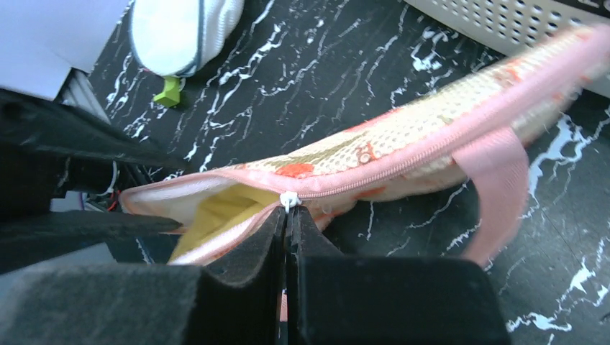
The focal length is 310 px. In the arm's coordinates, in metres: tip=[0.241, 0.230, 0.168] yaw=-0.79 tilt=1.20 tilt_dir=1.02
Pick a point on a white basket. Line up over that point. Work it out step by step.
White basket: pixel (505, 24)
Where the gripper would land: (380, 231)
Error right in the picture ≈ 0.113 m
Error up in the picture ≈ 0.129 m
Picture right, in the arm's axes = (cos(yaw), sin(yaw)) = (cos(-0.79), sin(-0.79)) = (0.704, -0.710)
Picture up, in the arm's axes = (-sin(yaw), cos(yaw)) = (0.710, 0.704)
Move = error right × picture right + error up × picture up = 0.113 × (0.704, -0.710) + 0.129 × (0.710, 0.704) = (0.171, 0.011) m
Goal = tip + move = (0.241, 0.230) + (0.171, 0.011) = (0.412, 0.241) m
Length of the move = √(0.171² + 0.011²) = 0.171 m
Lined up before moving (within 0.02 m)? 0.171 ≥ 0.02, so no
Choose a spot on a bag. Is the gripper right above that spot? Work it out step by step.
Bag: pixel (180, 30)
Where the gripper would land: (380, 231)
Error right in the picture ≈ -0.234 m
Error up in the picture ≈ 0.270 m
Picture right, in the arm's axes = (cos(yaw), sin(yaw)) = (cos(-0.79), sin(-0.79)) = (0.704, -0.710)
Picture up, in the arm's axes = (-sin(yaw), cos(yaw)) = (0.710, 0.704)
Move = error right × picture right + error up × picture up = -0.234 × (0.704, -0.710) + 0.270 × (0.710, 0.704) = (0.027, 0.356) m
Goal = tip + move = (0.241, 0.230) + (0.027, 0.356) = (0.268, 0.586) m
Length of the move = √(0.027² + 0.356²) = 0.357 m
Lined up (within 0.02 m)? 0.357 ≥ 0.02, so no
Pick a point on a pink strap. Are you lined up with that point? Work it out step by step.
Pink strap: pixel (492, 159)
Where the gripper would land: (380, 231)
Error right in the picture ≈ 0.088 m
Error up in the picture ≈ 0.021 m
Picture right, in the arm's axes = (cos(yaw), sin(yaw)) = (cos(-0.79), sin(-0.79)) = (0.704, -0.710)
Picture up, in the arm's axes = (-sin(yaw), cos(yaw)) = (0.710, 0.704)
Move = error right × picture right + error up × picture up = 0.088 × (0.704, -0.710) + 0.021 × (0.710, 0.704) = (0.077, -0.048) m
Goal = tip + move = (0.241, 0.230) + (0.077, -0.048) = (0.318, 0.182) m
Length of the move = √(0.077² + (-0.048)²) = 0.091 m
Lined up (within 0.02 m)? 0.091 ≥ 0.02, so no
